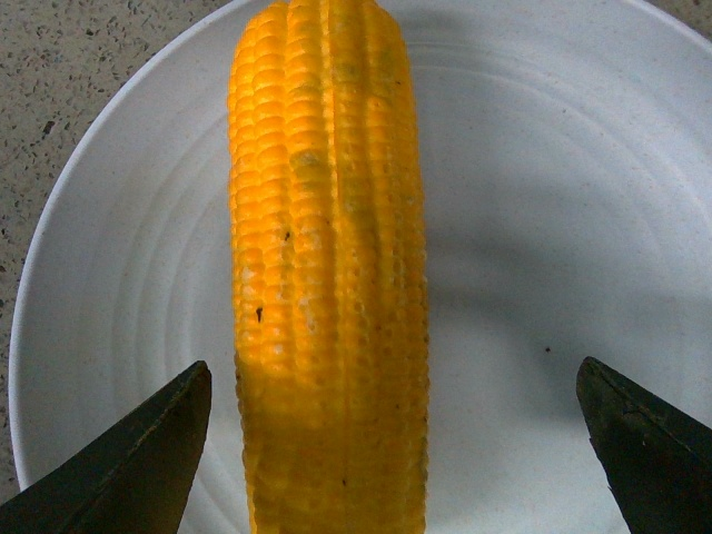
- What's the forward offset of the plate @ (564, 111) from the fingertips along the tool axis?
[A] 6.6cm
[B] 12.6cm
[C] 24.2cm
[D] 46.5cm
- A
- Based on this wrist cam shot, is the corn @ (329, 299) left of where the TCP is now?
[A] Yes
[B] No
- A
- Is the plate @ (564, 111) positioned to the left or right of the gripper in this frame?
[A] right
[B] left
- A
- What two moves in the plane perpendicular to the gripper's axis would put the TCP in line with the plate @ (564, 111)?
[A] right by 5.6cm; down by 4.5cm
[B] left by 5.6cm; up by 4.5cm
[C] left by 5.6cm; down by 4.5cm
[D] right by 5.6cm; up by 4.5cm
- D
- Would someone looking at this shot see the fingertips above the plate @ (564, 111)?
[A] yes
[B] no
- B
